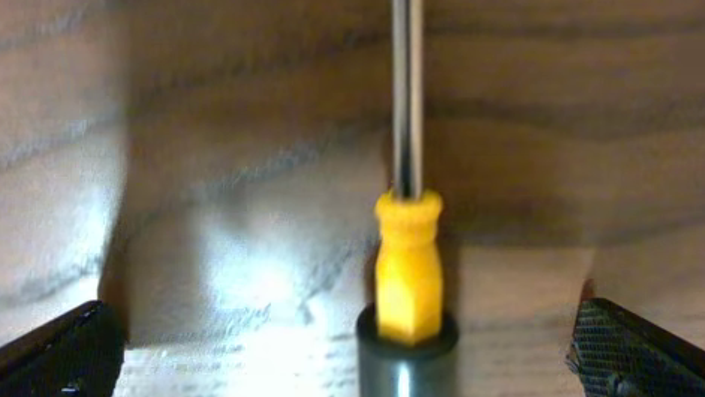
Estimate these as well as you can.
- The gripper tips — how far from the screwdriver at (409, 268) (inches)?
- Around 1.0 inches, I'd say.
